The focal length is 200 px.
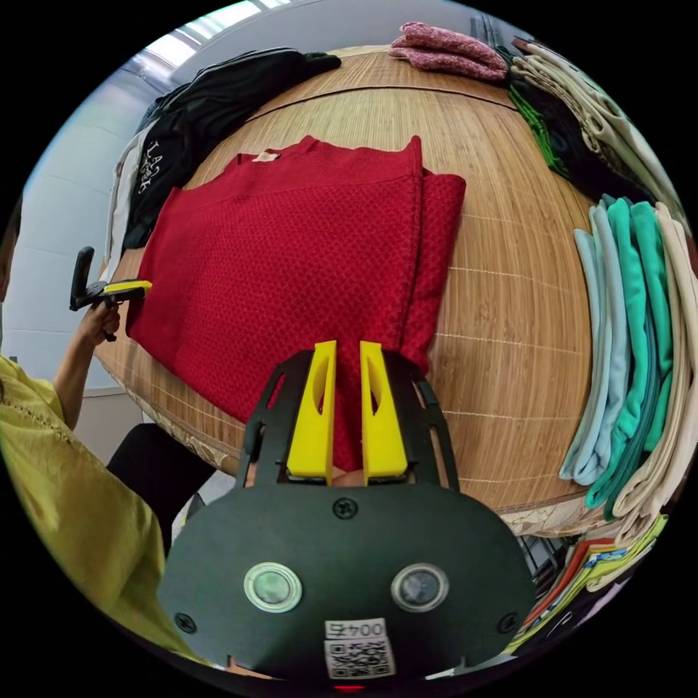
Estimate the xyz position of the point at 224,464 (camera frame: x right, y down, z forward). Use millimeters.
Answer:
(-187, 170, 250)

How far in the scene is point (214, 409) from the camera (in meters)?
0.255

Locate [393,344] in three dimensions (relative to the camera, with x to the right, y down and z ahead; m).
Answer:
(0.036, -0.007, 0.153)

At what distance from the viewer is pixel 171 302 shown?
24.7 centimetres

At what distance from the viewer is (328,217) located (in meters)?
0.180

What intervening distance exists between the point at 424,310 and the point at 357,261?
7.2 cm

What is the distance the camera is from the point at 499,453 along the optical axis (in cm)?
15.9

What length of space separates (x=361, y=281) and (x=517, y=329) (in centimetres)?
16.3

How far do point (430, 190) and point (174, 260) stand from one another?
40.1 cm

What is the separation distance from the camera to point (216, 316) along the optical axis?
210 millimetres

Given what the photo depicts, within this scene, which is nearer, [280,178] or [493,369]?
[493,369]

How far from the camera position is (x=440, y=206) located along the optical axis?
0.503 feet

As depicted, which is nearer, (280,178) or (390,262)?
(390,262)

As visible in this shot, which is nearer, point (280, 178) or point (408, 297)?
point (408, 297)

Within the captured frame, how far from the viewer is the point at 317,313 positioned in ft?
0.578

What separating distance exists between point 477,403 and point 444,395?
0.035 meters

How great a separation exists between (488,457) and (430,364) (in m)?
0.118

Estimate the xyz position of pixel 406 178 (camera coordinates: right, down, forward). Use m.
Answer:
(0.060, -0.174, 0.153)

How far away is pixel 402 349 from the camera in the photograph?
6.13 inches

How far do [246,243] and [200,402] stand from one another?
24.1 centimetres

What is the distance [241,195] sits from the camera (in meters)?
0.227
